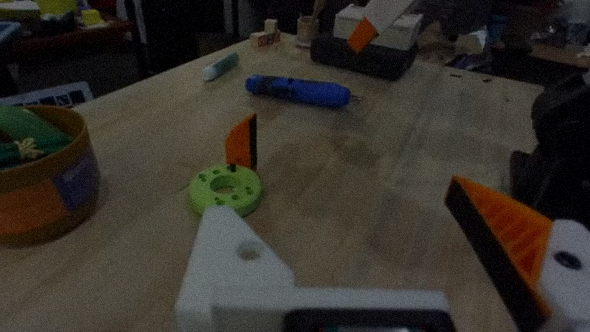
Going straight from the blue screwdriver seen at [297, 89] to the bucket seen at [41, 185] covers 17.0 inches.
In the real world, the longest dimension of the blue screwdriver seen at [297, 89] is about 8.1 inches.
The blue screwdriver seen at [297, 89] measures 1.8 inches across.
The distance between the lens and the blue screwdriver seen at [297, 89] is 24.8 inches.
